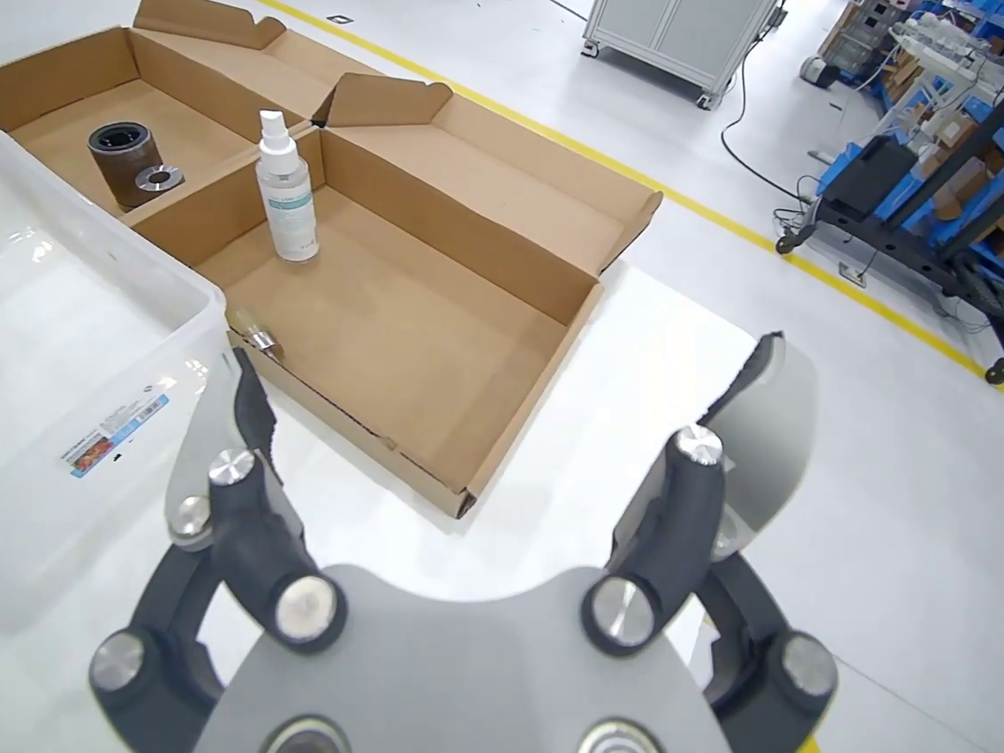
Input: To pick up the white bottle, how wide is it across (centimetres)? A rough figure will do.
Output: 4
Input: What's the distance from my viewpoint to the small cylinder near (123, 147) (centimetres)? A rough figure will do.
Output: 35
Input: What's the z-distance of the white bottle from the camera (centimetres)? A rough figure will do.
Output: 33
